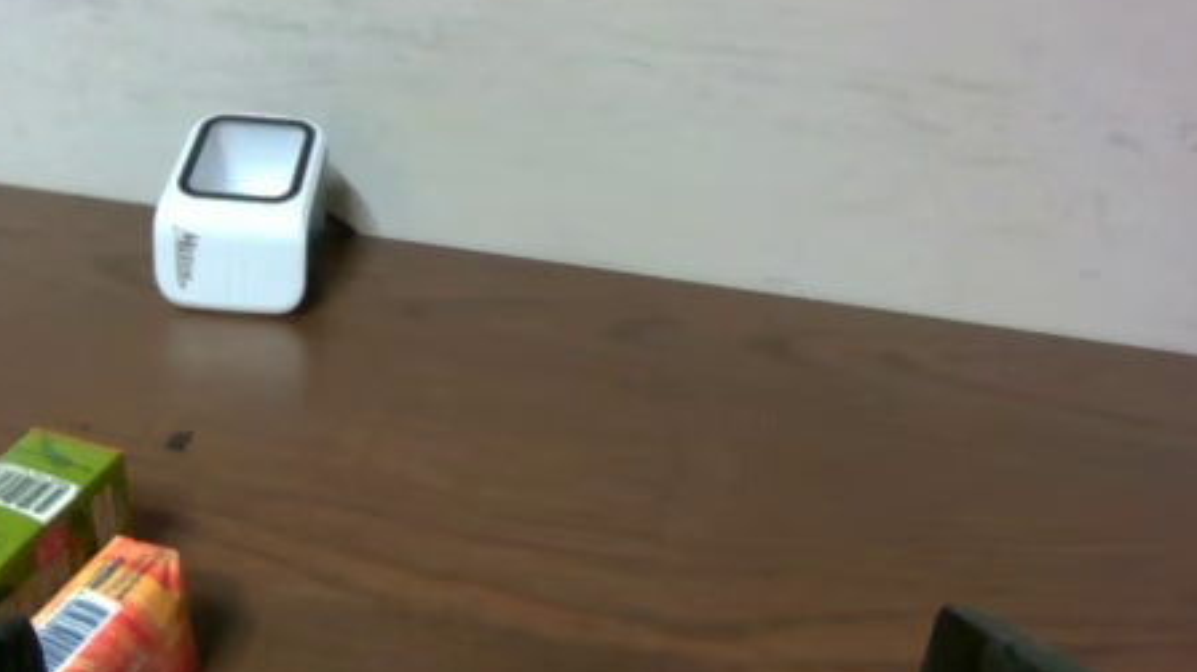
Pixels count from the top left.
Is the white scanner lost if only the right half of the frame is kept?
yes
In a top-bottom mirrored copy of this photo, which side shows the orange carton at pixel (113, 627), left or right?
left
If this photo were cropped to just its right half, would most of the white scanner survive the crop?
no
